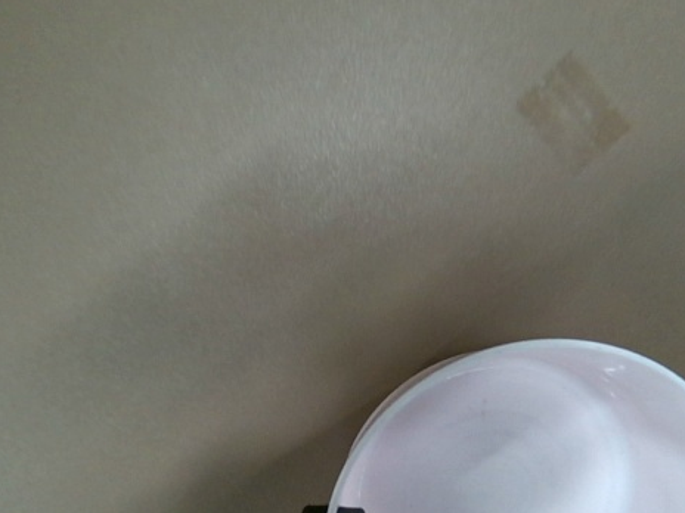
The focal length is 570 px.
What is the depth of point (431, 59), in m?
0.162
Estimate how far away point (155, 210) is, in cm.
16.5
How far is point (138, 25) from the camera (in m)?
0.157
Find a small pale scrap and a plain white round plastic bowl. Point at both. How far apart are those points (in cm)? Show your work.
Small pale scrap: at (572, 112), depth ≈ 16.7 cm
Plain white round plastic bowl: at (558, 476), depth ≈ 18.0 cm
Difference in the image plane ≈ 11.0 cm
Depth difference = 18.0 - 16.7 = 1.3 cm
Total distance = √(difference in the image plane² + depth difference²) = √(11.0² + 1.3²) = 11.1 cm
